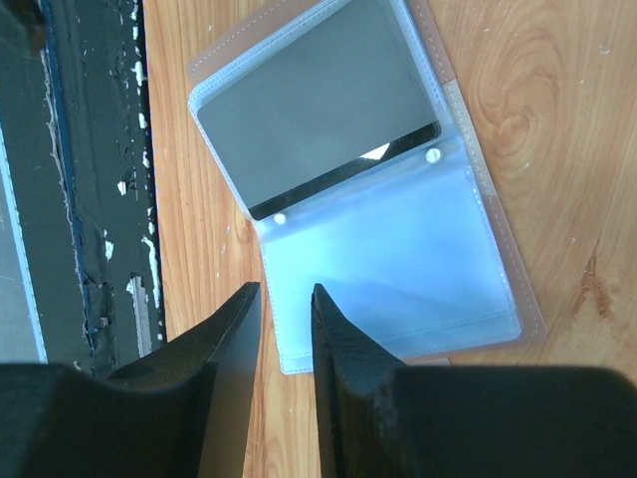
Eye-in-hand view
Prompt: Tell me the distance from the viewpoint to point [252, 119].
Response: around 6.7 in

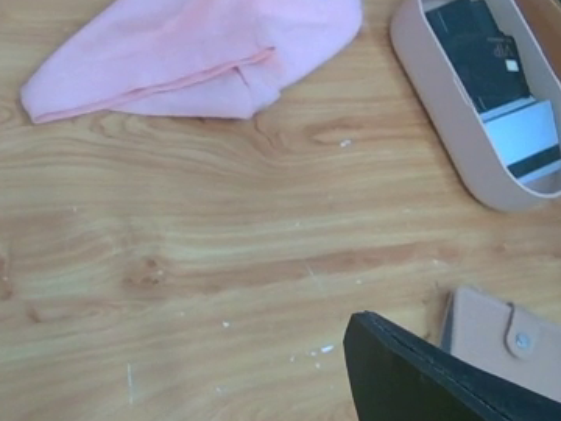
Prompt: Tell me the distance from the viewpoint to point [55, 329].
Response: around 14.1 in

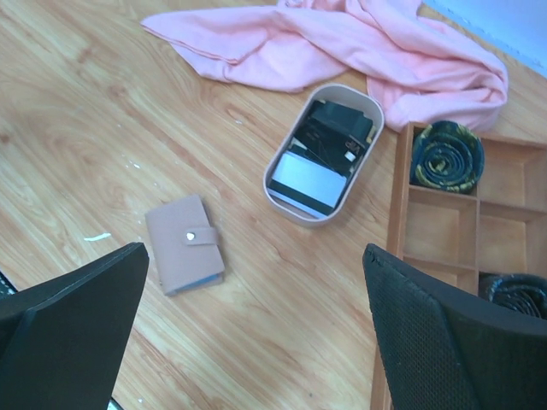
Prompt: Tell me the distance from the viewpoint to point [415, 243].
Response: around 18.2 in

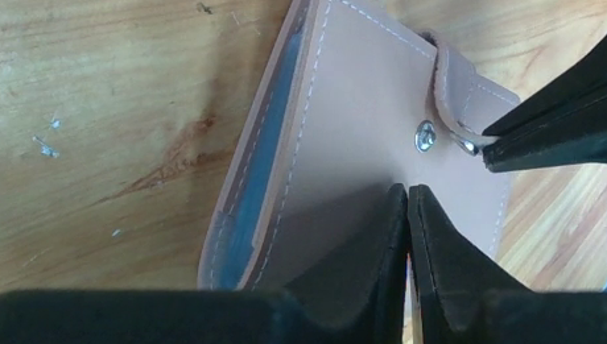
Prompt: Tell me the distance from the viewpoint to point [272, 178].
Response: around 4.6 in

